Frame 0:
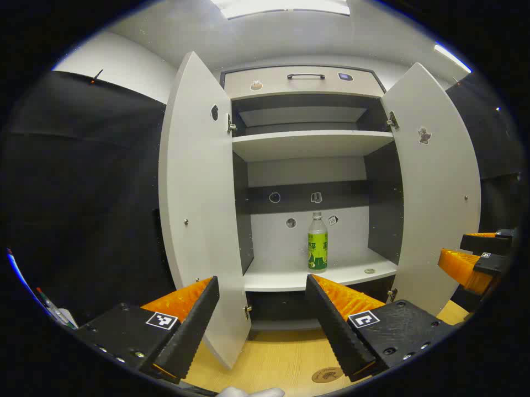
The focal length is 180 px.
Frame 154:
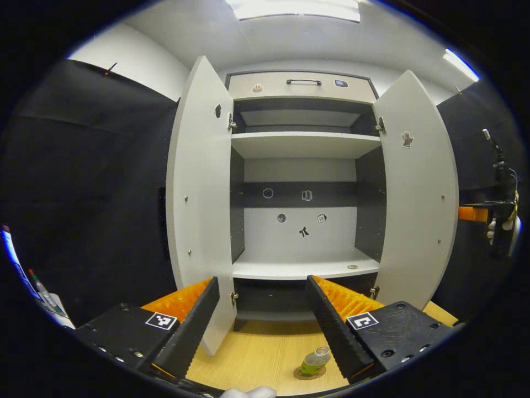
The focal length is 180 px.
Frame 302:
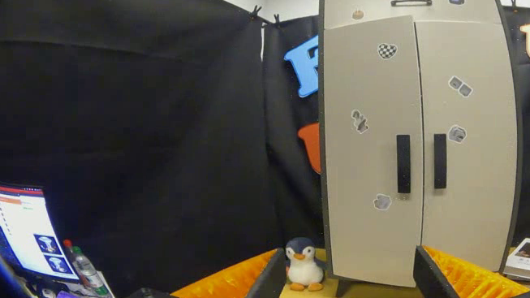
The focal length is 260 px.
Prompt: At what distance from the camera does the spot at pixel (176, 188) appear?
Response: Roughly 0.983 m from the viewpoint.

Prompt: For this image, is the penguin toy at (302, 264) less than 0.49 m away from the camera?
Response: no

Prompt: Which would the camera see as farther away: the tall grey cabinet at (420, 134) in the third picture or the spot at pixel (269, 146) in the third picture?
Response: The spot at pixel (269, 146) in the third picture sits farther back.

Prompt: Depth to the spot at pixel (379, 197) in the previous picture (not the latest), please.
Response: Looks like 0.482 m.

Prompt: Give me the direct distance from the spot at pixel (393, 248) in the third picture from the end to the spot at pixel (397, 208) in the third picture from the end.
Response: Around 0.136 m, point to point.

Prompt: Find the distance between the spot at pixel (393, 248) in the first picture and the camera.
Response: Approximately 0.390 m.

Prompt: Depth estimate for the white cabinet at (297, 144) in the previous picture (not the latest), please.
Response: Approximately 0.527 m.

